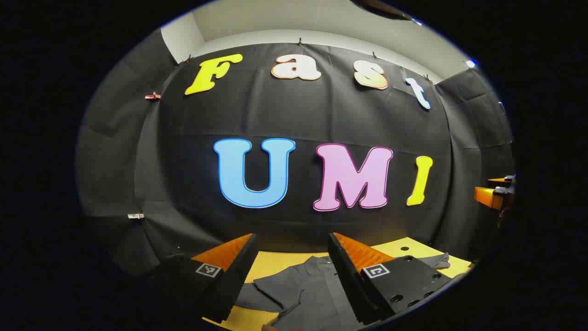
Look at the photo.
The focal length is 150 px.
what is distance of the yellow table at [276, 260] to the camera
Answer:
22.5 in
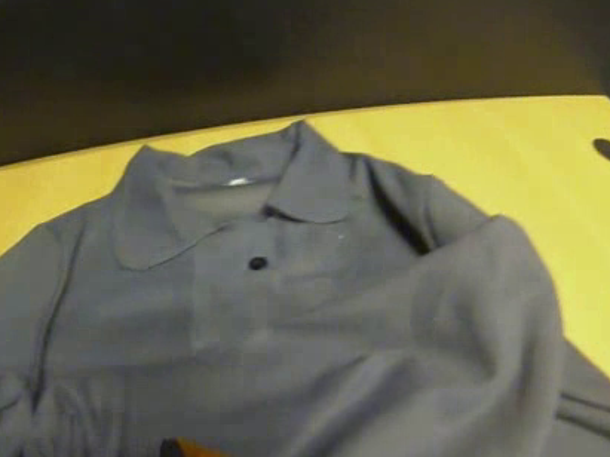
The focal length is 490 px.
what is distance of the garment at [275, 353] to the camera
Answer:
11.9 in
